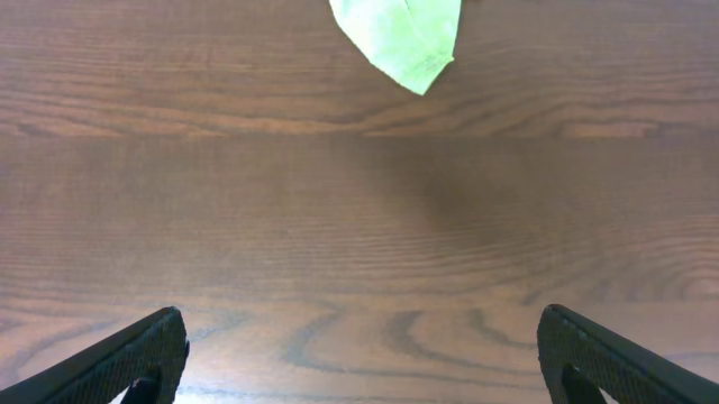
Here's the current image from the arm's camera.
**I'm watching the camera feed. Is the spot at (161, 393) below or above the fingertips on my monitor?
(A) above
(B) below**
(B) below

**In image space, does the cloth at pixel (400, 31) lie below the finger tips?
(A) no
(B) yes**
(A) no

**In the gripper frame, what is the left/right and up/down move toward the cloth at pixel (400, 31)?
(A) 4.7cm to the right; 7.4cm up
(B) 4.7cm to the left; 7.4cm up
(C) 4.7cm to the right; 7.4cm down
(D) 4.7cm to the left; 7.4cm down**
(A) 4.7cm to the right; 7.4cm up

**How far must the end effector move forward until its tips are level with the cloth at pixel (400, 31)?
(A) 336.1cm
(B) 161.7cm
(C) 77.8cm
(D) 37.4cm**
(D) 37.4cm

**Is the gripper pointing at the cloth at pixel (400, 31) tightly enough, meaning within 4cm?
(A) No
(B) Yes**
(A) No

